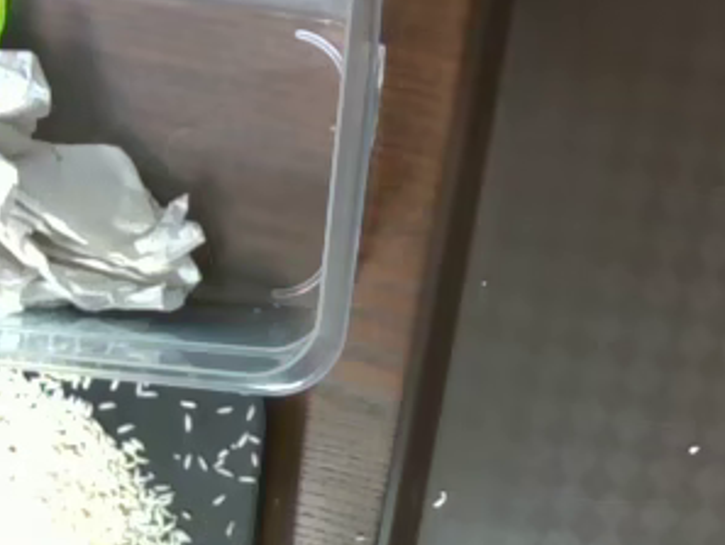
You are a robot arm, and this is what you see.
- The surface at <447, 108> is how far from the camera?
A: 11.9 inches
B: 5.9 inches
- A
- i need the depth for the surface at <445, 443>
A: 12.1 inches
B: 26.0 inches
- A
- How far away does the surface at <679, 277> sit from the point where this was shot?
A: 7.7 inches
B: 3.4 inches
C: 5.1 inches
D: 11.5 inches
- D
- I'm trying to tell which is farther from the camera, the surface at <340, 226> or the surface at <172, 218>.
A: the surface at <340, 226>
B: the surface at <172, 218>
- B
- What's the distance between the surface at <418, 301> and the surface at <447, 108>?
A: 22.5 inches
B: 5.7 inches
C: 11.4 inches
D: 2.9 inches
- D
